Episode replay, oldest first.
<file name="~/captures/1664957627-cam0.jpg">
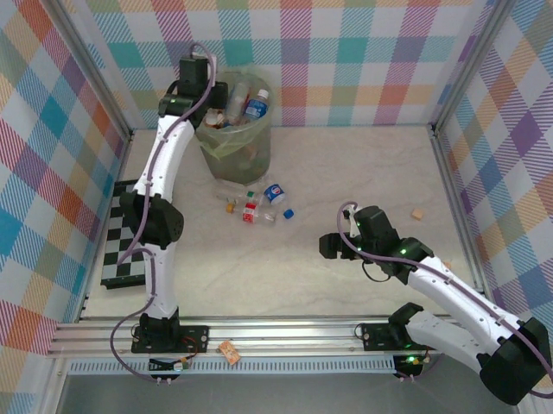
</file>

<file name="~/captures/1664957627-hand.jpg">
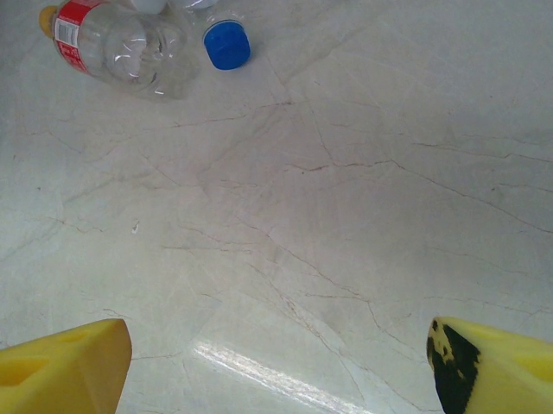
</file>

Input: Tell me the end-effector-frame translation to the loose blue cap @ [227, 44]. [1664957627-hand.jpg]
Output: left 1.3 in / up 2.8 in / forward 7.5 in
